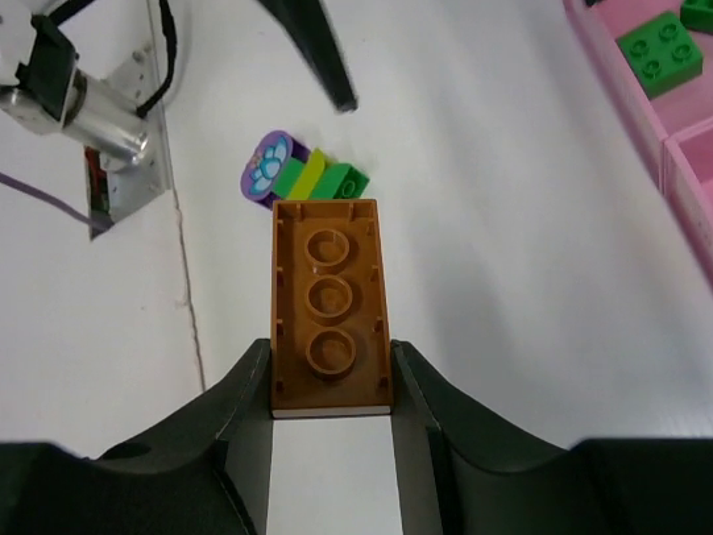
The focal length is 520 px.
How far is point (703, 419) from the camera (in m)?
0.270
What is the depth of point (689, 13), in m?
0.295
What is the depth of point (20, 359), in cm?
59.8
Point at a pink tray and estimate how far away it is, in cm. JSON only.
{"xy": [692, 135], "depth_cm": 23.9}
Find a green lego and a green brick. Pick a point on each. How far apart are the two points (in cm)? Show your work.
Green lego: pixel (663, 56), depth ≈ 29.7 cm
Green brick: pixel (340, 182), depth ≈ 38.6 cm
Difference in the image plane ≈ 19.6 cm
Depth difference = 38.6 - 29.7 = 8.9 cm
Total distance = √(difference in the image plane² + depth difference²) = √(19.6² + 8.9²) = 21.5 cm
